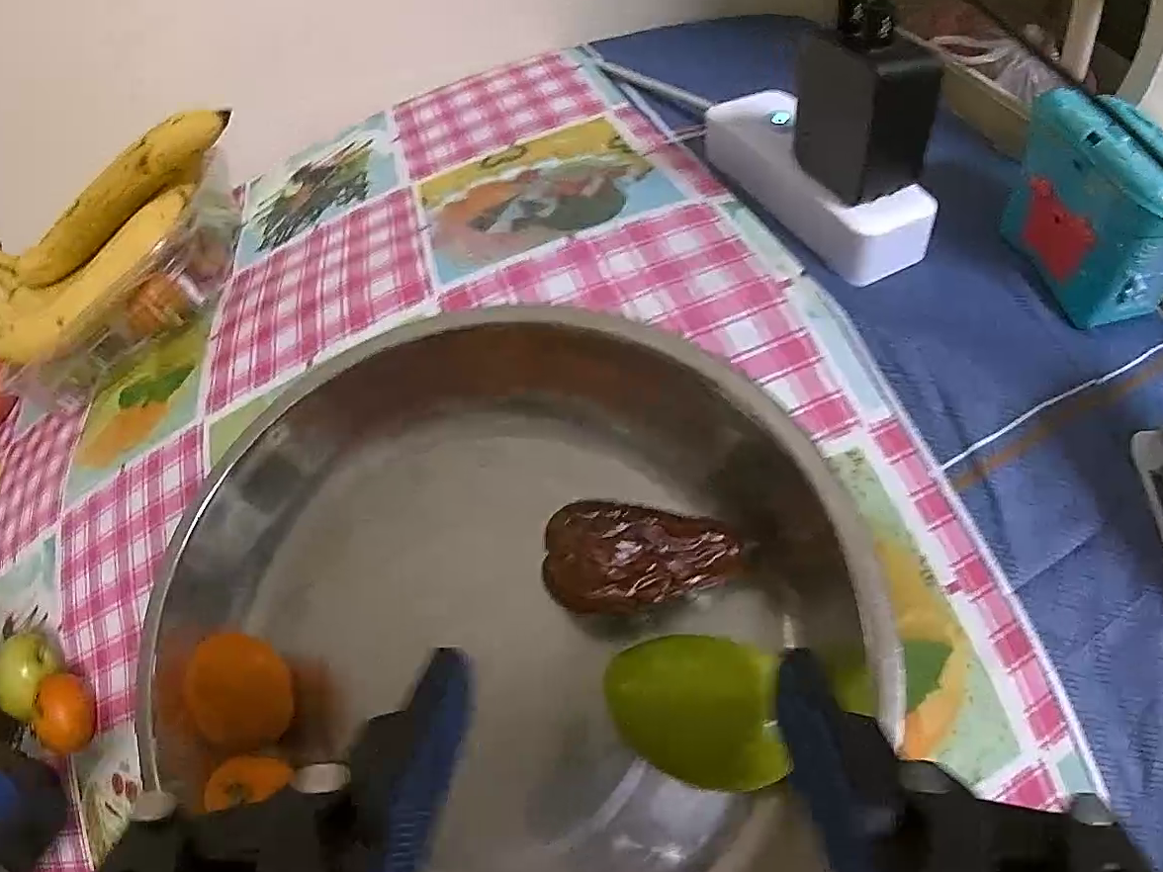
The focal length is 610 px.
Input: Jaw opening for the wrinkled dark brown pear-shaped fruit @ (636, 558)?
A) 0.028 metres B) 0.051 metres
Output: A
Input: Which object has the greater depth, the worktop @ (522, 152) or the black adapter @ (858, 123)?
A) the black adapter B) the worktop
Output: B
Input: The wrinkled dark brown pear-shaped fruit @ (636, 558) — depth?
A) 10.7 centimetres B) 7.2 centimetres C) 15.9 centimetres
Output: C
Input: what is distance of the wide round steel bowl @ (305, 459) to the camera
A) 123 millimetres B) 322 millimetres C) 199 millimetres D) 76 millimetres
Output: C
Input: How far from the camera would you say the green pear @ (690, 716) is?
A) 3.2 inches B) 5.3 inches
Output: B
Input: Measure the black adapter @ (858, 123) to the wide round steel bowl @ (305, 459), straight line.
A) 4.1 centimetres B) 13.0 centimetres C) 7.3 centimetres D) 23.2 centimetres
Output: D
